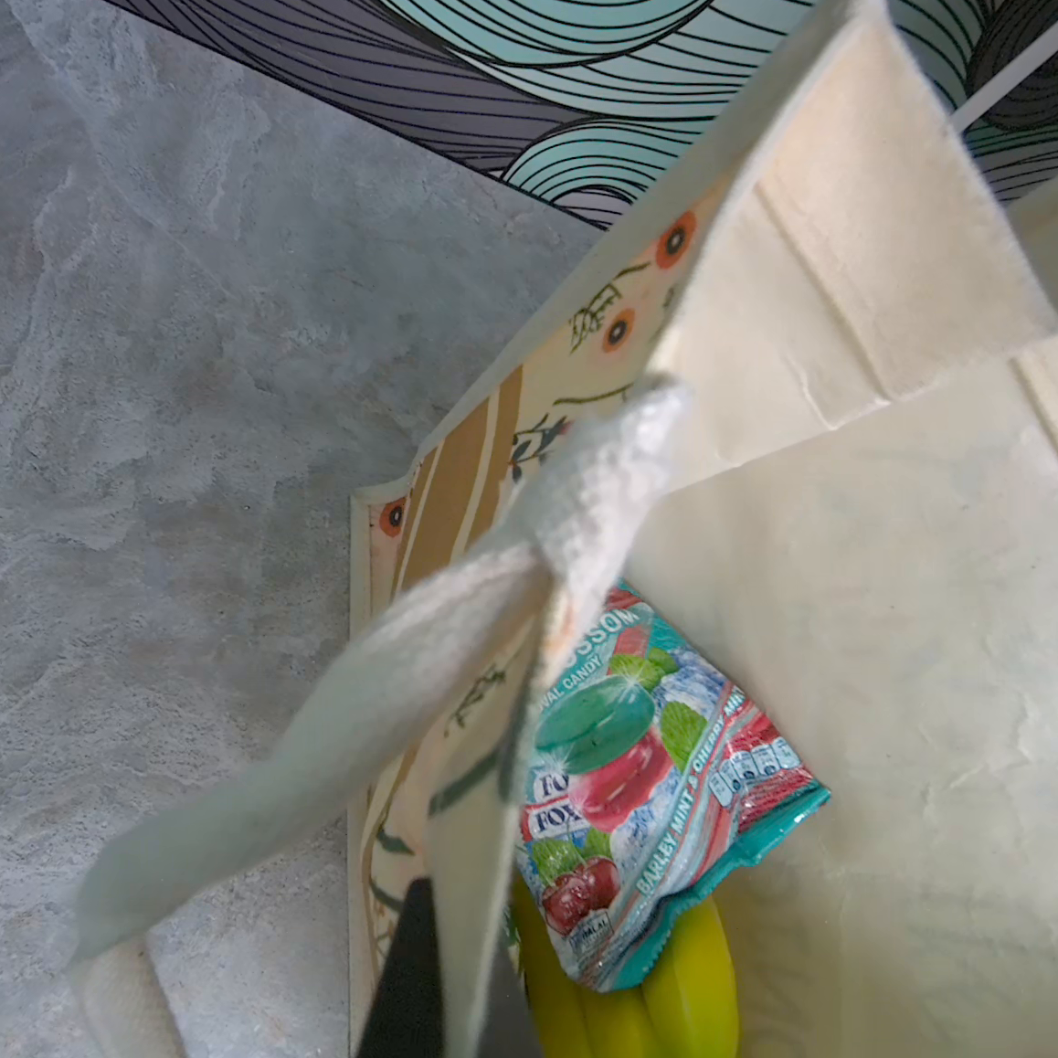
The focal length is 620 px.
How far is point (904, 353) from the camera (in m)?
0.139
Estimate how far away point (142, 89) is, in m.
0.402
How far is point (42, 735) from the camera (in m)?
0.285
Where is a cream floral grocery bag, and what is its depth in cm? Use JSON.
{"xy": [881, 408], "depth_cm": 16.6}
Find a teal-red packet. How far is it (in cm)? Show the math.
Location: (673, 785)
Edge pixels: (526, 882), (732, 682)
Apparent size = √((732 - 526)² + (882 - 682)²) = 287 px
Physical size ≈ 10.9 cm
Depth = focal length · physical size / apparent size = 620 · 10.9 / 287 = 23.5 cm
